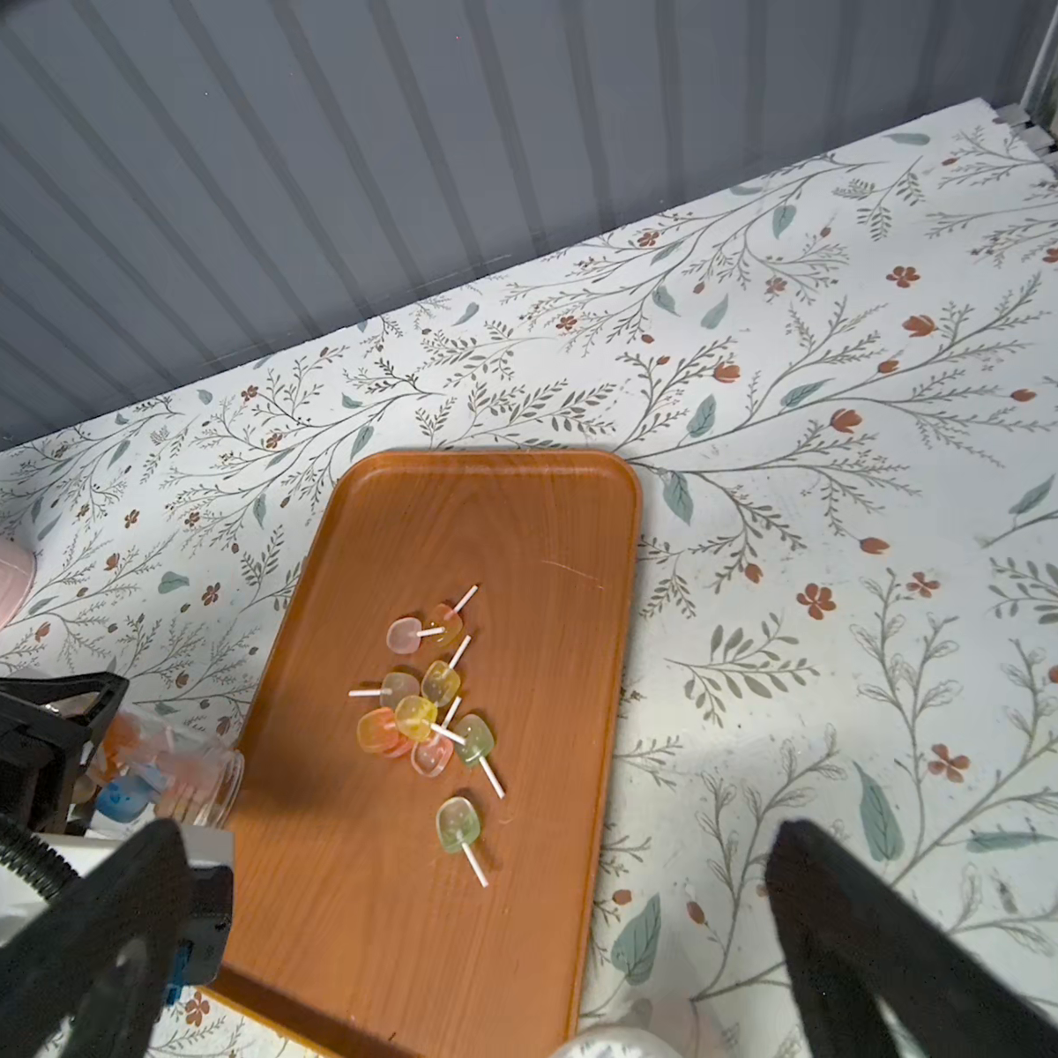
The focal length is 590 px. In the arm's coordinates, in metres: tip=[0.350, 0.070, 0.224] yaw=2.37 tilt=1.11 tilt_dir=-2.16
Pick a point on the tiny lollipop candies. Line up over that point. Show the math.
Tiny lollipop candies: at (428, 713)
Where the gripper would land: (648, 928)
Error right in the image: about -0.106 m
Error up in the image: about 0.093 m
Image right, in the arm's axes = (cos(yaw), sin(yaw)) = (cos(2.37), sin(2.37)) = (-0.717, 0.697)
Image up, in the arm's axes = (-sin(yaw), cos(yaw)) = (-0.697, -0.717)
Move = error right * image right + error up * image up = -0.106 * (-0.717, 0.697) + 0.093 * (-0.697, -0.717) = (0.011, -0.141) m
Target = tip + move = (0.350, 0.070) + (0.011, -0.141) = (0.361, -0.071) m
Length of the move = sqrt(0.011^2 + (-0.141)^2) = 0.141 m
Lined up before moving (within 0.02 m)? 0.141 >= 0.02, so no
